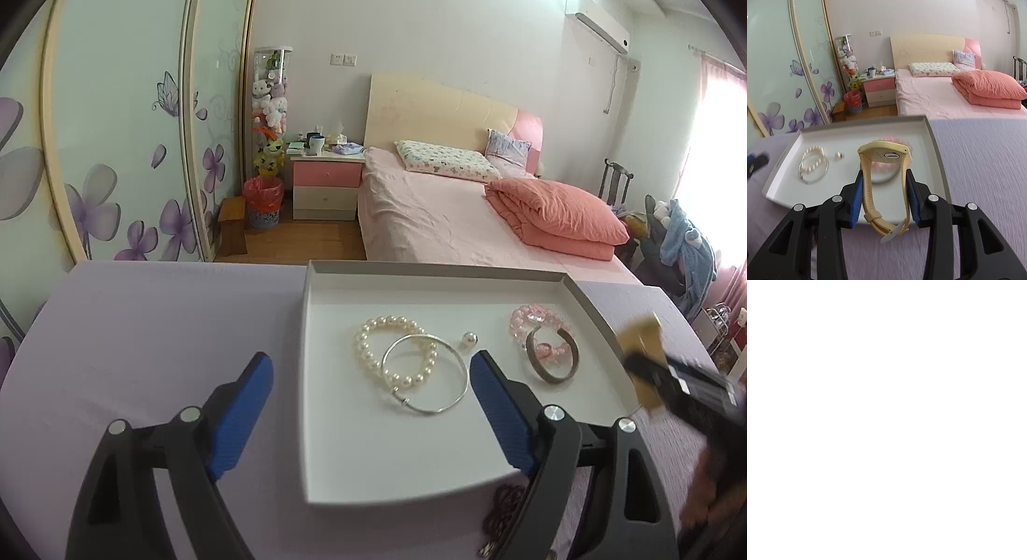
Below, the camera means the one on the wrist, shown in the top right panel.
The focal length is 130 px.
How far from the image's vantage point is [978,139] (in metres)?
0.240

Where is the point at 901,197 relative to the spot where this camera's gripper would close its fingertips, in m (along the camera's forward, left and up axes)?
(0.049, -0.022, -0.046)

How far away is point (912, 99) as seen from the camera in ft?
3.504

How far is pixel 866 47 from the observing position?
1.661 m

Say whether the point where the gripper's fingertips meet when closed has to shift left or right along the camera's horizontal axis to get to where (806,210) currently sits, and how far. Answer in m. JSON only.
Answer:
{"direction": "left", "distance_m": 0.048}

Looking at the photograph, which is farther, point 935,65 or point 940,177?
point 935,65

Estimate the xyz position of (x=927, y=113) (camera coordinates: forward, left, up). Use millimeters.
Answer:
(877, -282, 183)

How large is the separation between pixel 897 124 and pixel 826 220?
0.250 meters

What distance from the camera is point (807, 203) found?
0.181 m

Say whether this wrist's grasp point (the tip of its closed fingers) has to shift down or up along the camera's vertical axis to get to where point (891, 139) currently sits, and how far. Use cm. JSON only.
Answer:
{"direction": "up", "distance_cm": 3.7}

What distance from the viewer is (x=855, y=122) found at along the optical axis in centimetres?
29.5

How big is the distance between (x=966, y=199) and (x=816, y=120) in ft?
5.092

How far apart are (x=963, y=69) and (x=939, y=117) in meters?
1.278

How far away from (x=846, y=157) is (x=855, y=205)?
18.9cm

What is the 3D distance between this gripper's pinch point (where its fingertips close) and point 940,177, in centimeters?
9.2

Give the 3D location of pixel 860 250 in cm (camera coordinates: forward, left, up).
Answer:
(12.5, 3.3, -14.3)

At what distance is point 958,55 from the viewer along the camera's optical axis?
146.3 cm

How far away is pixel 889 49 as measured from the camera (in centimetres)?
168.0

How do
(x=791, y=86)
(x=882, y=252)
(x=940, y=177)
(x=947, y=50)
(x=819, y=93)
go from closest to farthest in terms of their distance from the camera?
(x=882, y=252)
(x=940, y=177)
(x=791, y=86)
(x=819, y=93)
(x=947, y=50)

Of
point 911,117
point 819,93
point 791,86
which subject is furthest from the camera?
point 819,93

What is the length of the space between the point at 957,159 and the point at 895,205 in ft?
0.445

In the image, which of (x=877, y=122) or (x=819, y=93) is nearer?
(x=877, y=122)

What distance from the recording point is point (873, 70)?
1.705 meters

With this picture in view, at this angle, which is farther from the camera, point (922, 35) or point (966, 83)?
point (922, 35)

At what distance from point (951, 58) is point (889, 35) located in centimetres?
100.7

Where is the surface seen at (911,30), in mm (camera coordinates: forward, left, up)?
(1453, -362, 1621)

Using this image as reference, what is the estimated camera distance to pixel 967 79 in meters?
0.904
